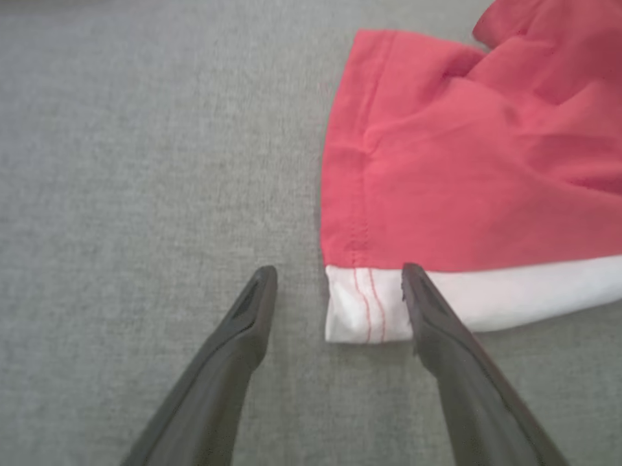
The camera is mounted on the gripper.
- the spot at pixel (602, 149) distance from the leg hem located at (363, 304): 5.1 inches
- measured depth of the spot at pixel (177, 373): 3.7 inches
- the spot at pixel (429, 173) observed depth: 4.8 inches
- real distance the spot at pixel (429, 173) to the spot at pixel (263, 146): 2.6 inches
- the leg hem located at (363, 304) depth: 4.1 inches
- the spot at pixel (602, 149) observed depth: 5.0 inches
